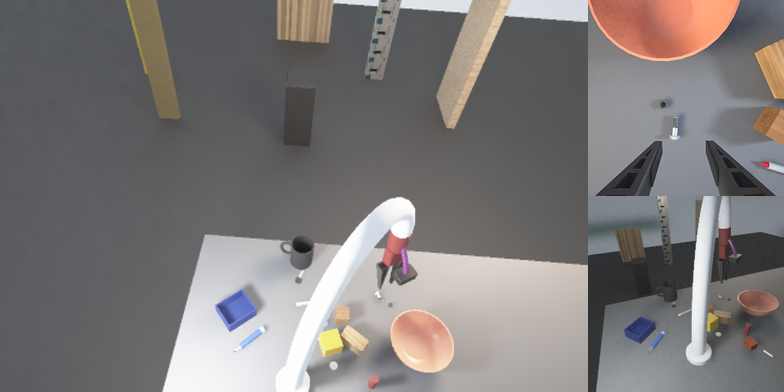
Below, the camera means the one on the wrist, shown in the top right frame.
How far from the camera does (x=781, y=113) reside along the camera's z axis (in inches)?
7.44

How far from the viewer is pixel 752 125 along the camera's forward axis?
22.8 cm

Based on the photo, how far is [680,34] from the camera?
21.8 centimetres

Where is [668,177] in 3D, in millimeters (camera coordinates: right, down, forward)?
(-28, 124, 232)

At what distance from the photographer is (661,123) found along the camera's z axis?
9.02 inches

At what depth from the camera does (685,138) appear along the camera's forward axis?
230 millimetres

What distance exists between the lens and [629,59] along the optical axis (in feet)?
0.740

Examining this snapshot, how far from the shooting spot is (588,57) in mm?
226

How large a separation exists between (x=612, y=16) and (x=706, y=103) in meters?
0.173

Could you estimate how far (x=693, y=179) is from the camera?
0.232m

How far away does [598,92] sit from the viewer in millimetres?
228

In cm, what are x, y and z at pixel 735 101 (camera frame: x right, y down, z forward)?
(7.3, 0.5, 22.7)

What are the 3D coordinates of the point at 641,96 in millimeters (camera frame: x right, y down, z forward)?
(-69, -2, 228)
